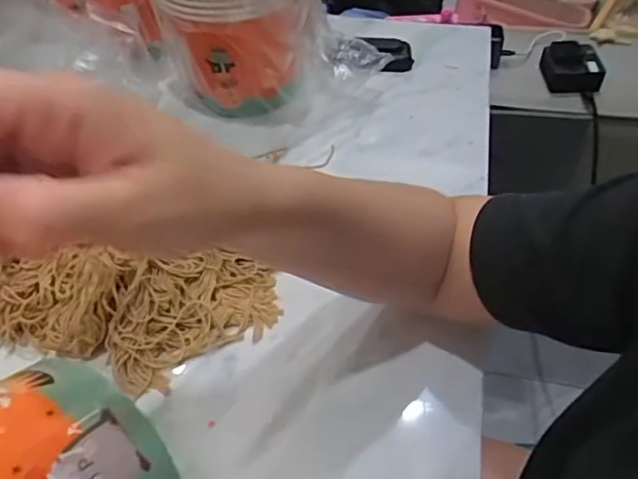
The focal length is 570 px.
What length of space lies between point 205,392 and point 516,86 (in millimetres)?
647

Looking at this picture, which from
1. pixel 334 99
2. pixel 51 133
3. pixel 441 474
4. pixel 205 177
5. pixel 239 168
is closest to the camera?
pixel 51 133

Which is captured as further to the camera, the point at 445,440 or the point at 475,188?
the point at 475,188

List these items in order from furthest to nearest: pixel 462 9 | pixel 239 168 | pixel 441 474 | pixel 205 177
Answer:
pixel 462 9
pixel 441 474
pixel 239 168
pixel 205 177

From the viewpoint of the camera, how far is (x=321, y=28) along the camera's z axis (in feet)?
2.126

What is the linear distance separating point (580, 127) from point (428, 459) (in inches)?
21.94

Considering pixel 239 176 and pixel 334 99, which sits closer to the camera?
pixel 239 176

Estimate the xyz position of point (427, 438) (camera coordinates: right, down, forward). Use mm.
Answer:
(79, 145, 412)

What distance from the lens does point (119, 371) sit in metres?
0.446

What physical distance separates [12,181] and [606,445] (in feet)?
1.155

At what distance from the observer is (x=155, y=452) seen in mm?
285

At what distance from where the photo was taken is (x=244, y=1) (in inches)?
21.71

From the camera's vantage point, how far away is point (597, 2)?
1174 millimetres

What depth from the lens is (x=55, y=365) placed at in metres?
0.299

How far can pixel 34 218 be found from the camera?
0.175 meters

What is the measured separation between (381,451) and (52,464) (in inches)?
9.21

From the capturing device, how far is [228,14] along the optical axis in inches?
22.11

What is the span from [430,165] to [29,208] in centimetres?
49.4

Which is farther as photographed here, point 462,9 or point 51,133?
point 462,9

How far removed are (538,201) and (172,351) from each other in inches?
11.94

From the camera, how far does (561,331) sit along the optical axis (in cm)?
37.6

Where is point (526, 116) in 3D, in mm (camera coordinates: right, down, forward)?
(285, -169, 779)

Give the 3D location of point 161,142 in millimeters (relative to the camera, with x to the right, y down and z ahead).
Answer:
(-57, -35, 204)
